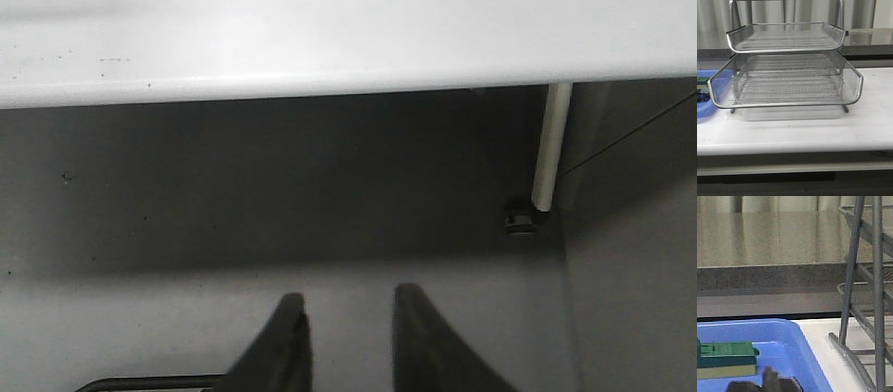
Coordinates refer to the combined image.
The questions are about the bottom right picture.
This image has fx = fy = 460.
What is the distance between the surface at (716, 363) and the surface at (762, 196), measured point to point? 831 mm.
What is the distance between the surface at (776, 369) and the surface at (765, 331), measured point to point? 93 mm.
What is the distance between the surface at (770, 275) and the surface at (850, 270), measured point to point? 193 mm.
i need the depth for the surface at (716, 299) 749 mm.
Work out how far the surface at (762, 196) is from the camera's viewpoint. 1314 mm.
Does the surface at (770, 275) appear closer to the camera than the surface at (716, 363) in this picture? No.
What's the distance to the surface at (776, 369) from the camera position? 596 mm.
